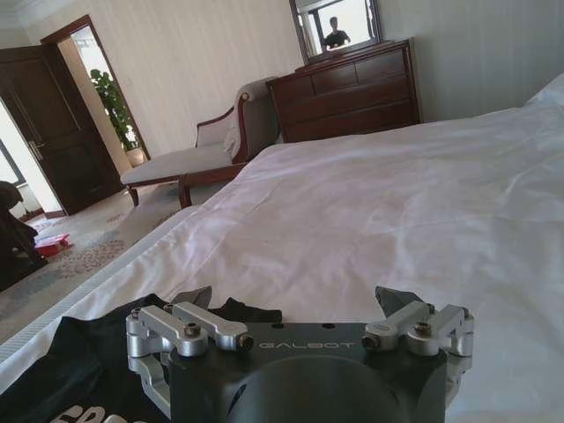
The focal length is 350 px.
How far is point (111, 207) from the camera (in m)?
4.20
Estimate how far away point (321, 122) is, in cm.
290.3
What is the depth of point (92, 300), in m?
0.73
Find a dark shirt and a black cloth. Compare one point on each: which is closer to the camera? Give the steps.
Dark shirt: at (333, 40), depth ≈ 299.4 cm
Black cloth: at (83, 382), depth ≈ 47.3 cm
Compare the depths: 47.3 < 299.4
Closer to the camera: black cloth
